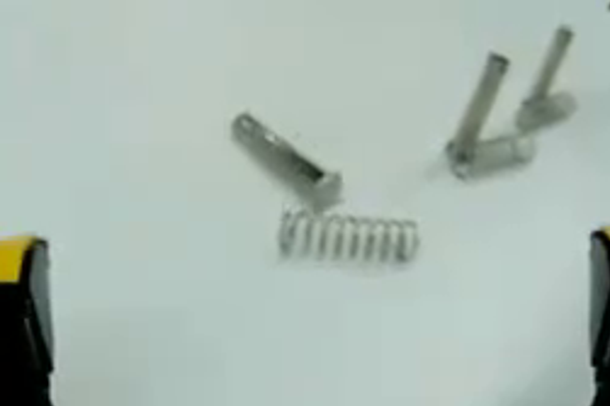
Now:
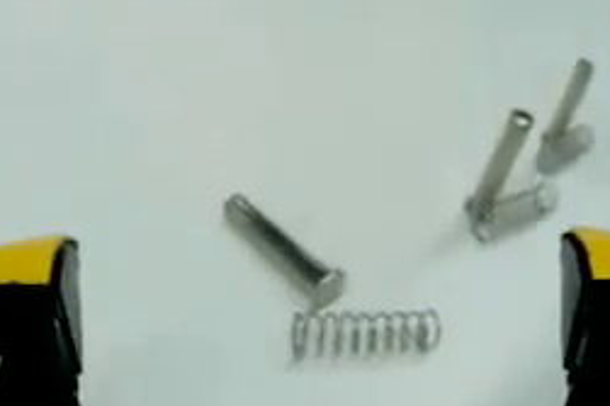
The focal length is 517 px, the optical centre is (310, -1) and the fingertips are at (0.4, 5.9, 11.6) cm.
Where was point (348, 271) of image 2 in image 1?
[343, 175]
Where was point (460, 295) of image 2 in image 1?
[441, 218]
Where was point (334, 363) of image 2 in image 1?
[319, 263]
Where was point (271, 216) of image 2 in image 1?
[275, 131]
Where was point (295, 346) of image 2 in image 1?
[283, 244]
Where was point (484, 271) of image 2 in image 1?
[465, 200]
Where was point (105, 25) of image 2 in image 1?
out of view
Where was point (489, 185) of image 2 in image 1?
[469, 129]
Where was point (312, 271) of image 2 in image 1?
[311, 171]
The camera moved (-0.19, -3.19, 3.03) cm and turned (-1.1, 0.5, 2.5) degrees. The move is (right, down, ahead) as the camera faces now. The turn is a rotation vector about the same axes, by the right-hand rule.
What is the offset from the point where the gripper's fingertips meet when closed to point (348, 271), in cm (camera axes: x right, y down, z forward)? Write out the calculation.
In image 1: (343, 175)
Lens distortion: too large to triangulate
Estimated depth ≈ 18.8 cm
Right of the camera ≈ 1.5 cm
Down from the camera ≈ 11.0 cm
From the fingertips = (right, down, depth) - fingertips = (1.5, 11.0, 18.8) - (0.4, 5.9, 11.6) = (1.1, 5.1, 7.2) cm
If I closed now, would that point be between the fingertips? no
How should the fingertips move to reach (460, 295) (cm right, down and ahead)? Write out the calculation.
In image 1: (441, 218)
Lens distortion: too large to triangulate
Estimated depth ≈ 18.1 cm
Right of the camera ≈ 6.2 cm
Down from the camera ≈ 12.2 cm
From the fingertips = (right, down, depth) - fingertips = (6.2, 12.2, 18.1) - (0.4, 5.9, 11.6) = (5.8, 6.3, 6.5) cm
If I closed now, would that point be between the fingertips? no
